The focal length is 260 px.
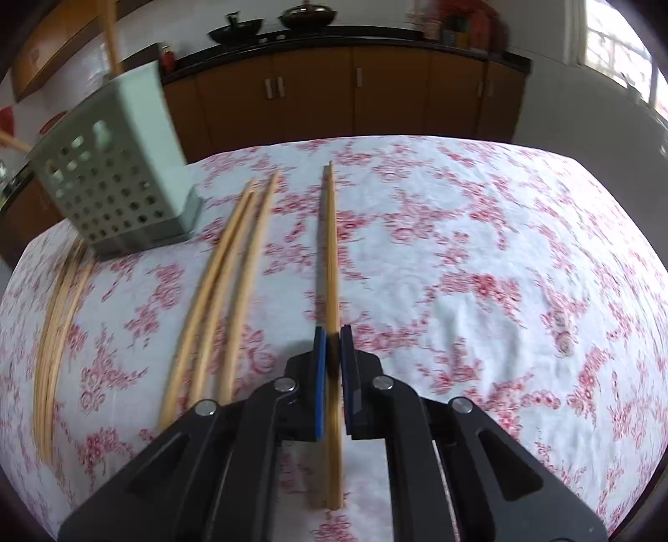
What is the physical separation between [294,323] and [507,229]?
0.184 metres

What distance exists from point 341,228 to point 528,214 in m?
0.186

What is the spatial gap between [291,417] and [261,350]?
6.3 cm

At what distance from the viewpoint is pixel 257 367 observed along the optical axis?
0.122m

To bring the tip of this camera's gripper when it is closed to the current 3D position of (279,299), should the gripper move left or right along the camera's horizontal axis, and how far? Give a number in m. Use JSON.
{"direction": "left", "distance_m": 0.032}

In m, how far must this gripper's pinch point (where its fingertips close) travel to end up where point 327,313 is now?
0.017

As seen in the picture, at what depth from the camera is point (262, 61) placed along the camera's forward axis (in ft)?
2.760

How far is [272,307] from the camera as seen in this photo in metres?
0.144

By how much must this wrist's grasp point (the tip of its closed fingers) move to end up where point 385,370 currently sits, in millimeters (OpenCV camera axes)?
(25, 12, -11)

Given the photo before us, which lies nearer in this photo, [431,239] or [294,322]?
[294,322]

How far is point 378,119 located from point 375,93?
0.153 m

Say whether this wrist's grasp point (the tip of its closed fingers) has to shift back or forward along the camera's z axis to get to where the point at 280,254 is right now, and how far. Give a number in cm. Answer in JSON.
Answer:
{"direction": "forward", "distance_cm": 4.0}

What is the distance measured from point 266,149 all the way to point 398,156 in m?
0.152

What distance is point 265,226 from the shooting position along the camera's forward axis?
0.188 metres

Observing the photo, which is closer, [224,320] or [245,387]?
[245,387]

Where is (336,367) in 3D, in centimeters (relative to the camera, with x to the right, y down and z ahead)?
(0.2, 4.6, 11.8)

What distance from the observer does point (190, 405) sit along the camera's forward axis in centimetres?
10.5

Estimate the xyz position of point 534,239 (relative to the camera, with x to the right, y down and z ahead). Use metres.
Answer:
(0.174, -0.028, 0.171)

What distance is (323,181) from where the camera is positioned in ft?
0.728

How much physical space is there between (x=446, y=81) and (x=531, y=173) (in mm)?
1219

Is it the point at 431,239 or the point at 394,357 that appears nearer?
the point at 394,357

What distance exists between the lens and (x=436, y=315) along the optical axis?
13.5 cm

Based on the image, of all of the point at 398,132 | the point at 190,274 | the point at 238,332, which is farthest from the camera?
the point at 398,132

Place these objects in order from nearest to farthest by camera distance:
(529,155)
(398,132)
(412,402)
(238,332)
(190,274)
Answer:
1. (412,402)
2. (238,332)
3. (190,274)
4. (529,155)
5. (398,132)

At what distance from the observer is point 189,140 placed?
1.068 meters

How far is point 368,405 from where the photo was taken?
74mm

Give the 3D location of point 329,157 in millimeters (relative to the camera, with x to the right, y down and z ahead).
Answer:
(-4, -120, 251)
